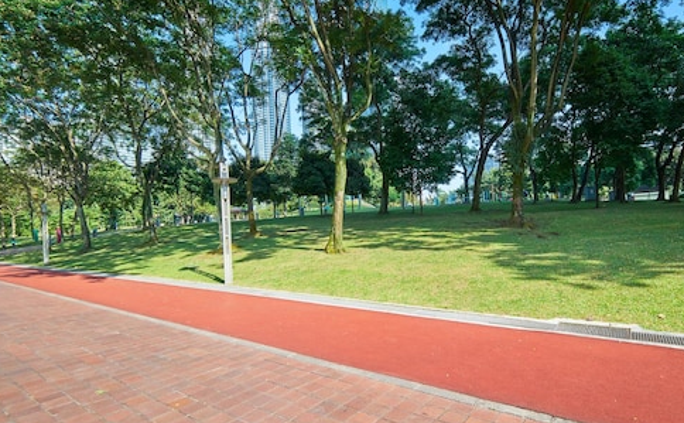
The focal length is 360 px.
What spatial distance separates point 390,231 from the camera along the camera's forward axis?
19.0 meters

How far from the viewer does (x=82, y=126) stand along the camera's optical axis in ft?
81.6

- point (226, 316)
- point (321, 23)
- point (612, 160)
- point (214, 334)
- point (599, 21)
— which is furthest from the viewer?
point (612, 160)

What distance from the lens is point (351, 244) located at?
15.5m

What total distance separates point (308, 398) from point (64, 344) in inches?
179

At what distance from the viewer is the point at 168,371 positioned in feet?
14.8

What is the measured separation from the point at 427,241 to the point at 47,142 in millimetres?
25821

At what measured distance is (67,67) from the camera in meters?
18.0

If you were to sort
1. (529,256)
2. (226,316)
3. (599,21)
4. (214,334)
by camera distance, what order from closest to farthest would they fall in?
(214,334) → (226,316) → (529,256) → (599,21)

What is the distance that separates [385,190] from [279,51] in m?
17.7

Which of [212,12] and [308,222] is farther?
[308,222]

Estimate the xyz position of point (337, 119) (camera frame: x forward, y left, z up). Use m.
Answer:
(13.88, 0.11, 3.37)

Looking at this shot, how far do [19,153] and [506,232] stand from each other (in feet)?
112

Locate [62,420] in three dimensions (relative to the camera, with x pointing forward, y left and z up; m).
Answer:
(3.44, 2.56, -1.95)

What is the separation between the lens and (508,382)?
3663 mm

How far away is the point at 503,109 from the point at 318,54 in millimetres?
18828

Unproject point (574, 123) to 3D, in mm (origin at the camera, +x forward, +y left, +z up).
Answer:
(25988, -17180, 6365)

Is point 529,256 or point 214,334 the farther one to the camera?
point 529,256

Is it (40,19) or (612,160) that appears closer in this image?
(40,19)

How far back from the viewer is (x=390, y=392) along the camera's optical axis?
11.9 feet

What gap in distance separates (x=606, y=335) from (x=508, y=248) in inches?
271

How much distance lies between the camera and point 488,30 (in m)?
21.5

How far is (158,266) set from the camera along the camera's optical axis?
14.9 metres
